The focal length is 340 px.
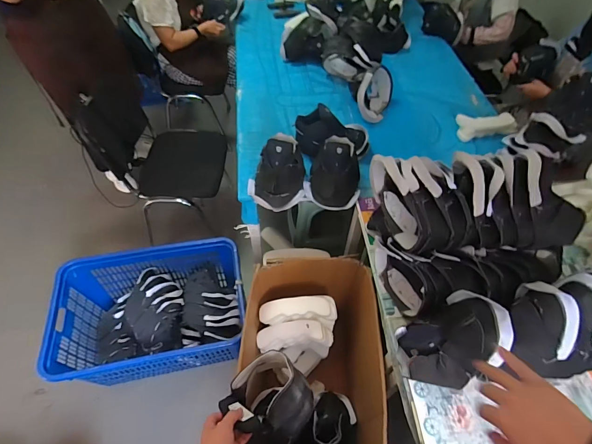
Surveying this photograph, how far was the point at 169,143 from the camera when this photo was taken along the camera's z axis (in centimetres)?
178.8

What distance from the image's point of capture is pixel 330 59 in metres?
1.721

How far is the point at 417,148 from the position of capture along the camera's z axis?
144.4 centimetres

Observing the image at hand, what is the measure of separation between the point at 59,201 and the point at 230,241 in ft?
4.002

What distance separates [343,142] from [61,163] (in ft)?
5.969

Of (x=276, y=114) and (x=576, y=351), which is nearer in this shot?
(x=576, y=351)

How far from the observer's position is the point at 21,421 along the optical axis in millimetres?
1445

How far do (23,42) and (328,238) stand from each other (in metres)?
1.603

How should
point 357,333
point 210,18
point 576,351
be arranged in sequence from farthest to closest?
point 210,18, point 357,333, point 576,351

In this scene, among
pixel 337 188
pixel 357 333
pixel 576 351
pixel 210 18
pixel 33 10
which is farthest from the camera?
pixel 210 18

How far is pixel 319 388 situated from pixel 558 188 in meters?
1.251

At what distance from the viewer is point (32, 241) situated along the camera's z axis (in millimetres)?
1952

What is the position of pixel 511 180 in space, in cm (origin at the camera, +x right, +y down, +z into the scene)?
(54.1, -10.3, 83.1)

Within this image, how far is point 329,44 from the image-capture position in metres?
1.670

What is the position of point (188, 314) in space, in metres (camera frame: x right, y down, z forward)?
(-0.458, 0.400, 1.438)

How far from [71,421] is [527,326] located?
68.38 inches

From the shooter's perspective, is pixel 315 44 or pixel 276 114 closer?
pixel 276 114

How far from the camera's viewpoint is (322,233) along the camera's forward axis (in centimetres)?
182.1

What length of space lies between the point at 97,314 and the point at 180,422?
668 mm

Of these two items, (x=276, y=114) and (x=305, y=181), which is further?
(x=276, y=114)

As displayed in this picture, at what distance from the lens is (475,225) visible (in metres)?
0.843

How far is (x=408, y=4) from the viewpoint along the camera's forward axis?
2.084 m

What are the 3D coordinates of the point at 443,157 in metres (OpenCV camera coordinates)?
(0.631, -0.269, 1.433)
